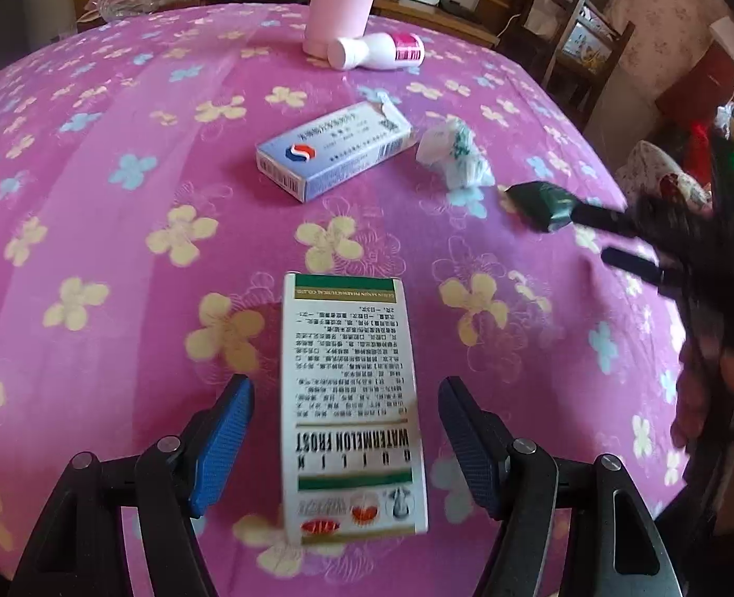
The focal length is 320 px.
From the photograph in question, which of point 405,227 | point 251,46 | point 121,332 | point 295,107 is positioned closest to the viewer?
point 121,332

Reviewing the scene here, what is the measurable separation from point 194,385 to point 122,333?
0.047 meters

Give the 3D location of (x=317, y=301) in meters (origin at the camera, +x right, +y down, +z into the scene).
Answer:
(-0.019, 0.001, 0.123)

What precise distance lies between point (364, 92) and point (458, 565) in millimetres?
370

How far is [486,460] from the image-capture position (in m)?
0.073

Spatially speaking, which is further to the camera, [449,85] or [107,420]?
[449,85]

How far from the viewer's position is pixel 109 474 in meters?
0.057

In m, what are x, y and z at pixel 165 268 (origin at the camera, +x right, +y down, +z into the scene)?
(-0.103, -0.016, 0.142)

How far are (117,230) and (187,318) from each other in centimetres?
8.0

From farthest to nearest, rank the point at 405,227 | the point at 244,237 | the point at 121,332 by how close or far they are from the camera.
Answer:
the point at 405,227
the point at 244,237
the point at 121,332

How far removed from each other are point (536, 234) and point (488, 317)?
0.342 feet

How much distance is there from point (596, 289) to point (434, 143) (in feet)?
0.590

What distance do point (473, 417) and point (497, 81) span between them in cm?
56.1

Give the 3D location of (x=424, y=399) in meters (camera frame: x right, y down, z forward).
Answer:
(0.028, 0.047, 0.146)

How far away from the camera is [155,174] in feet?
0.552

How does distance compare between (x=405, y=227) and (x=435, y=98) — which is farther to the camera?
(x=435, y=98)

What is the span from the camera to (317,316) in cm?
12.0

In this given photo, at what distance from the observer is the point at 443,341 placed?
16.3 centimetres

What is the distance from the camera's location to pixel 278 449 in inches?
4.70

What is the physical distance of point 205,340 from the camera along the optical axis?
0.132 meters

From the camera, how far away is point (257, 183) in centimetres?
18.2

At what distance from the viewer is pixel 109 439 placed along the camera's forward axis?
0.098 metres

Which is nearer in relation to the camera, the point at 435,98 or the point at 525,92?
the point at 435,98
